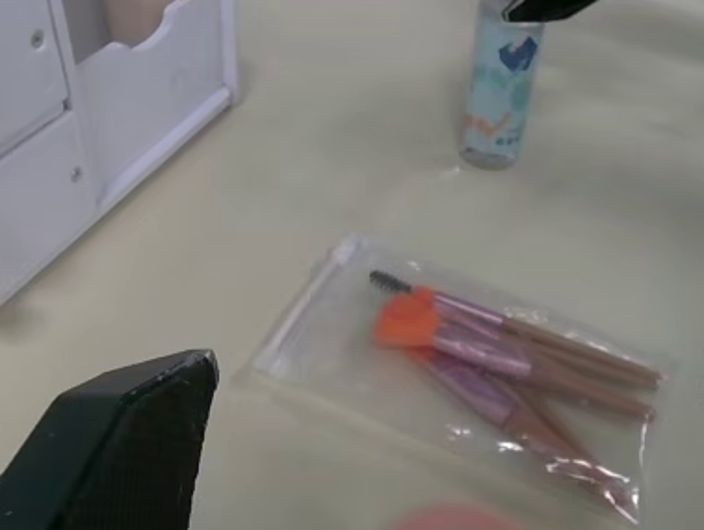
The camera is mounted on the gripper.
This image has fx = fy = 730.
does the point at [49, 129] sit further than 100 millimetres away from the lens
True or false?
True

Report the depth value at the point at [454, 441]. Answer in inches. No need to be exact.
The camera is 11 inches from the point at [454, 441].

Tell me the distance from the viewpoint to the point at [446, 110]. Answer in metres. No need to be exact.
It's about 0.45 metres away.

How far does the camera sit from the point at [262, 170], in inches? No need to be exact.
It's roughly 16 inches from the lens.

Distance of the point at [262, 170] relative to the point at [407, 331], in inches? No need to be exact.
Straight line: 6 inches.

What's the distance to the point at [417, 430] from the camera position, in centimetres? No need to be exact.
27 centimetres, roughly.

